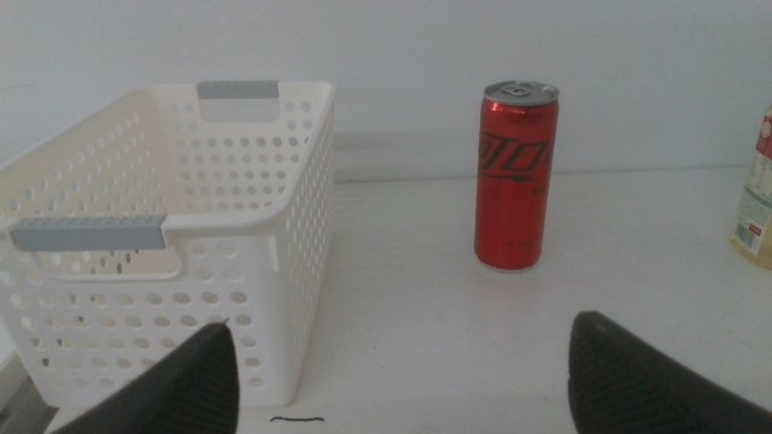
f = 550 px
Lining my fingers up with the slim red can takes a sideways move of 3.7 inches to the right.
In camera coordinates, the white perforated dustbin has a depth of 12.1 inches.
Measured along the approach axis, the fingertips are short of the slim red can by 11.5 inches.
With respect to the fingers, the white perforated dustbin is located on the left.
